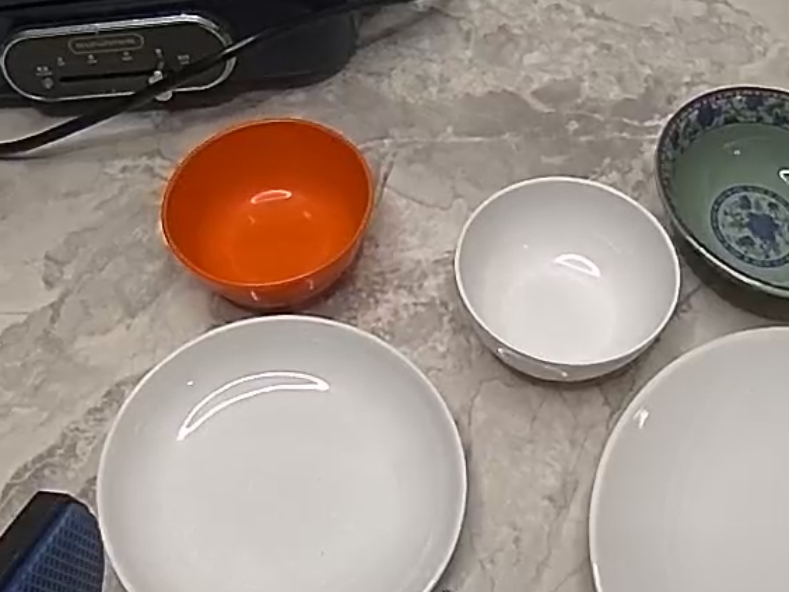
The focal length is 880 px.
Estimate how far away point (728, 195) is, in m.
0.494
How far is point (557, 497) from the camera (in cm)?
40.0
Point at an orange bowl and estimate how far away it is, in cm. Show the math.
Position in the image: (267, 209)
Edge pixels: (208, 288), (332, 129)
Size in pixels = sqrt((332 - 208)**2 + (288 - 129)**2) = 202 px
Real size ~ 10.7 cm
Depth = focal length * real size / size in pixels = 880 * 10.7 / 202 = 46.6 cm
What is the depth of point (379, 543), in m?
0.385
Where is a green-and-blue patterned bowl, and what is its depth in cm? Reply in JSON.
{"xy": [782, 205], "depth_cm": 49.3}
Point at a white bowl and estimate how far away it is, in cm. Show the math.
Position in the image: (567, 273)
Edge pixels: (479, 333), (657, 218)
Size in pixels = sqrt((657 - 479)**2 + (333 - 218)**2) = 212 px
Real size ~ 10.7 cm
Depth = focal length * real size / size in pixels = 880 * 10.7 / 212 = 44.4 cm
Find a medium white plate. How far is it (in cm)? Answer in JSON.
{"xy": [283, 486], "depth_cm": 40.0}
